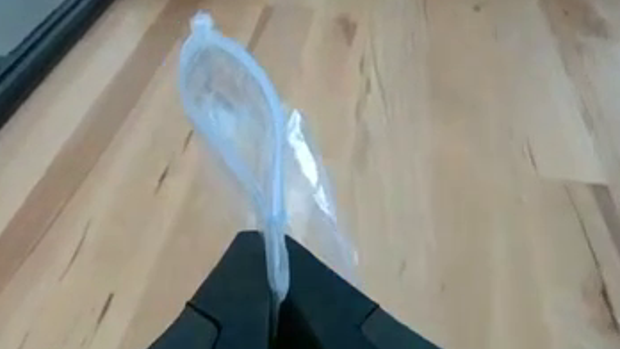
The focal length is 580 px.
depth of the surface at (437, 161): 34 centimetres
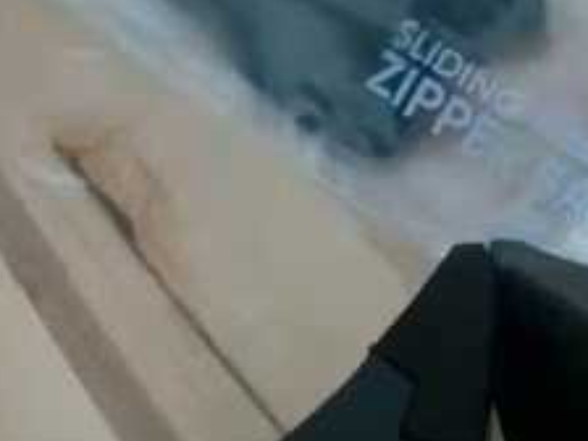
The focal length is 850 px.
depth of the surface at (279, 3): 13 centimetres
